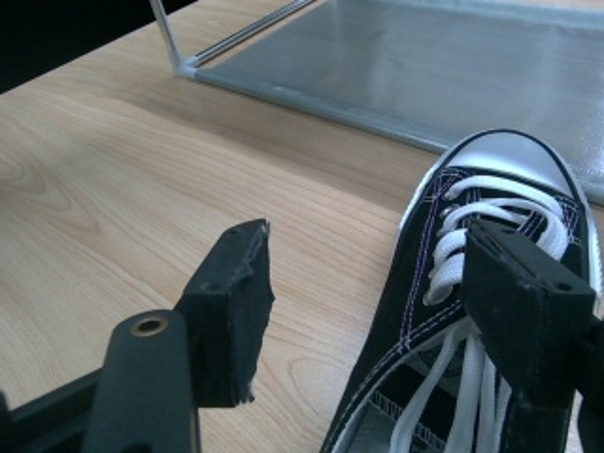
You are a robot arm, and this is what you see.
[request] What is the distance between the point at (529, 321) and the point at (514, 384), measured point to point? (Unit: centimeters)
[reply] 1.4 centimeters
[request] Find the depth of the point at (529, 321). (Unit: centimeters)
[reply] 6.8 centimeters
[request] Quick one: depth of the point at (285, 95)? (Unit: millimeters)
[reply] 357 millimeters
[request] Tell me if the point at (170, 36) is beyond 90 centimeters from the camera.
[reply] no
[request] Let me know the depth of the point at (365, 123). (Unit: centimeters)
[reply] 31.0 centimeters
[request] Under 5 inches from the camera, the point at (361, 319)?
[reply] no
